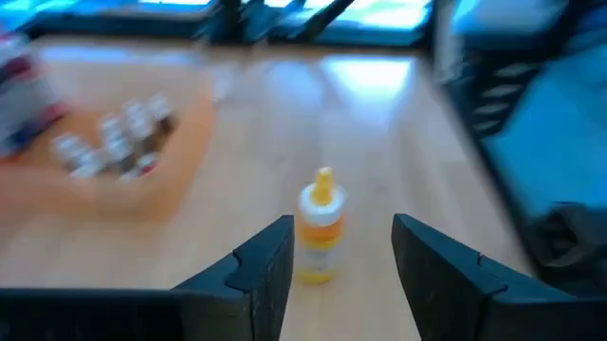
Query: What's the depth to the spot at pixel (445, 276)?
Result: approximately 69 millimeters
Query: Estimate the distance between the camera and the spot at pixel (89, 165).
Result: approximately 307 millimeters
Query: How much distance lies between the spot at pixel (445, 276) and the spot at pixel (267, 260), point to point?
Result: approximately 41 millimeters
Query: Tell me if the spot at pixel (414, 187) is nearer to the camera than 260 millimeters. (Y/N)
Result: N
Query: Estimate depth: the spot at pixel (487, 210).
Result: approximately 321 millimeters
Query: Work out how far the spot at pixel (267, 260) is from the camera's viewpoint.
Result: approximately 71 millimeters
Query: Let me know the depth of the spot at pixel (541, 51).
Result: approximately 569 millimeters
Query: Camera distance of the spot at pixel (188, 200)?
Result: approximately 312 millimeters
